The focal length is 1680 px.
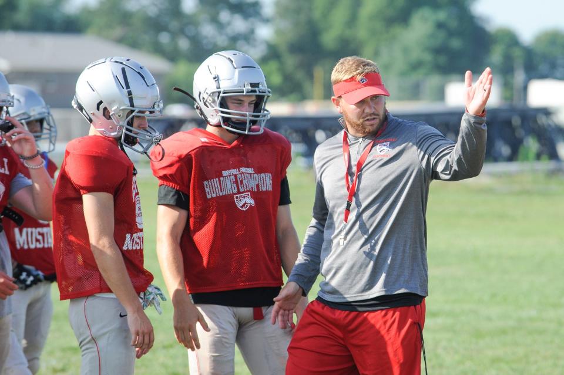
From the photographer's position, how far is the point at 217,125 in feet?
29.5

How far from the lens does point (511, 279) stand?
74.2 feet

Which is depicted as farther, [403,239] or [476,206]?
[476,206]

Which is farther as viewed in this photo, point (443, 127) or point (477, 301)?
point (443, 127)

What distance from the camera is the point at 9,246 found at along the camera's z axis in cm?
1098

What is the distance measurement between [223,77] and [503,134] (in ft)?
166

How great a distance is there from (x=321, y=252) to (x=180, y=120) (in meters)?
46.6

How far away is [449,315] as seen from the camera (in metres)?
18.1

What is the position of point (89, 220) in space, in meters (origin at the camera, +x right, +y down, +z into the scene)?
(-0.88, 0.15, 7.66)

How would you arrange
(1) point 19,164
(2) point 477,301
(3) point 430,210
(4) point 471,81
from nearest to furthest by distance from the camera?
(4) point 471,81 → (1) point 19,164 → (2) point 477,301 → (3) point 430,210

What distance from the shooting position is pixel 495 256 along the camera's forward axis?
26406mm

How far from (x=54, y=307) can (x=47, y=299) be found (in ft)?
26.1

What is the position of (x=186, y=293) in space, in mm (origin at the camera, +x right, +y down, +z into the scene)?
(-485, 537, 8531)

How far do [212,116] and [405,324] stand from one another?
168 cm

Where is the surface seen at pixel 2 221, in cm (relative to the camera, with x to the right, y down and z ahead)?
(-170, 21, 1018)

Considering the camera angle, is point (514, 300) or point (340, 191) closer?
point (340, 191)

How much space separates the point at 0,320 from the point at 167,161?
1201 millimetres

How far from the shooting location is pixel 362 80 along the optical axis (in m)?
8.37

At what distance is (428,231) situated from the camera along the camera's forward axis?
31937mm

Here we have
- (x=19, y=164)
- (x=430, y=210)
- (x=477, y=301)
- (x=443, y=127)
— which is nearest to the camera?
(x=19, y=164)

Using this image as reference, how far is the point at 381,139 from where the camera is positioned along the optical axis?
8.31 m

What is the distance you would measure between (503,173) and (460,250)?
87.3 ft

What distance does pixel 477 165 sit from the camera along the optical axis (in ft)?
24.8
